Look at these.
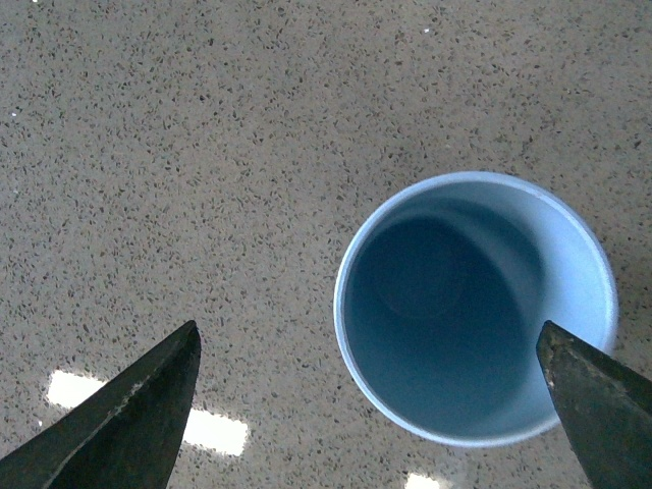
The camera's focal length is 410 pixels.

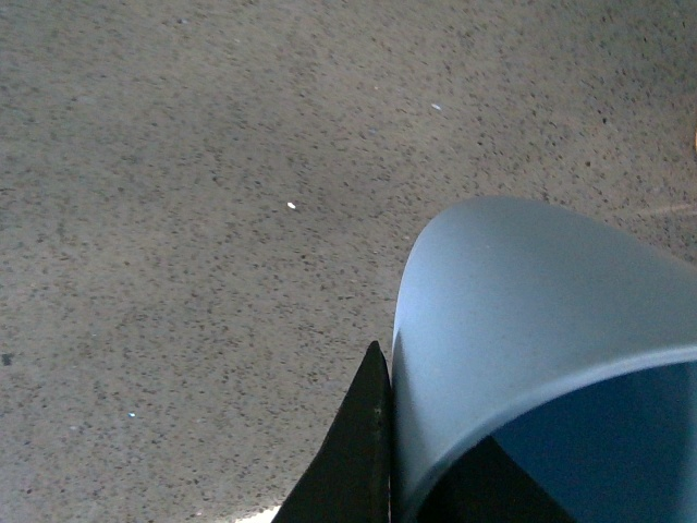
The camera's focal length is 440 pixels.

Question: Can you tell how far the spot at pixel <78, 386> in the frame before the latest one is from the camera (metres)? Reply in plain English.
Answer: The z-distance from the camera to the spot at pixel <78, 386> in the frame before the latest one is 0.229 metres.

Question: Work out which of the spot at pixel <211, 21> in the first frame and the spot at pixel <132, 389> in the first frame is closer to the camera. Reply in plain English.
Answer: Comparing how far the spot at pixel <211, 21> in the first frame and the spot at pixel <132, 389> in the first frame are from the camera, the nearer is the spot at pixel <132, 389> in the first frame.

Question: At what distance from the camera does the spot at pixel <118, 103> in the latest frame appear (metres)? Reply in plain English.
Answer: The z-distance from the camera to the spot at pixel <118, 103> in the latest frame is 0.262 metres.

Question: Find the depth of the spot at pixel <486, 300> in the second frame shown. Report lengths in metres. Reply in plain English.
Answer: The range from the camera to the spot at pixel <486, 300> in the second frame shown is 0.083 metres.

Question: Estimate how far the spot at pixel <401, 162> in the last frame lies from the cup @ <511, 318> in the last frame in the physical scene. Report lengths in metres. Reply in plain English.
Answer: From the cup @ <511, 318> in the last frame to the spot at pixel <401, 162> in the last frame it is 0.194 metres.

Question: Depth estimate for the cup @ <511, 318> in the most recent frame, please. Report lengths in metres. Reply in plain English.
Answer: Relative to the camera, the cup @ <511, 318> in the most recent frame sits at a depth of 0.075 metres.

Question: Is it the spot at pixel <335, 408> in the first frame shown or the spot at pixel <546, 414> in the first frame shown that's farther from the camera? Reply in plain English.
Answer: From the camera's viewpoint, the farther of the spot at pixel <335, 408> in the first frame shown and the spot at pixel <546, 414> in the first frame shown is the spot at pixel <335, 408> in the first frame shown.

